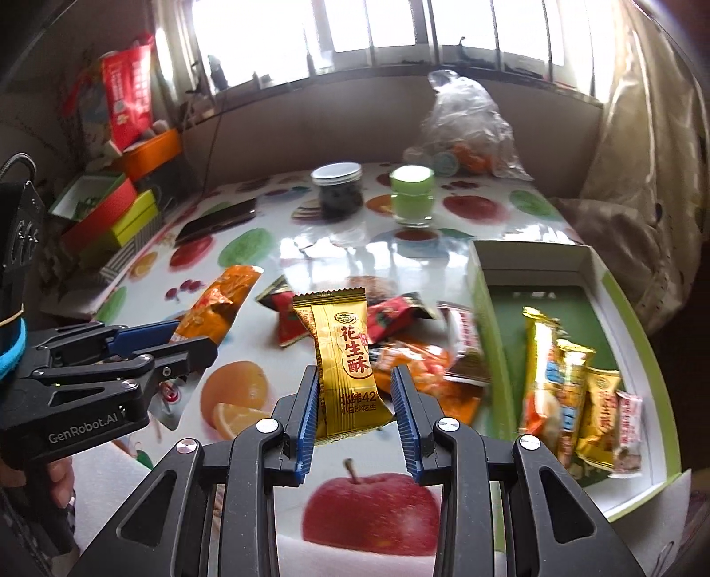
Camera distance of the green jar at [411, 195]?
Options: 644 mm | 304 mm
304 mm
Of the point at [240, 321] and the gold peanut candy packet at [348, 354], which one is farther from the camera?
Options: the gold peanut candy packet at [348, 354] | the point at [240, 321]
the point at [240, 321]
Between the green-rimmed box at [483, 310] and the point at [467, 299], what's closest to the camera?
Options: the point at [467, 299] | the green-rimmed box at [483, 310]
the green-rimmed box at [483, 310]
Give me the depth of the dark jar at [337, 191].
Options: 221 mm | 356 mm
356 mm
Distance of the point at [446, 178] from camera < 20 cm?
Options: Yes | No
No
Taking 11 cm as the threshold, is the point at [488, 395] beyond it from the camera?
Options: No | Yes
Yes
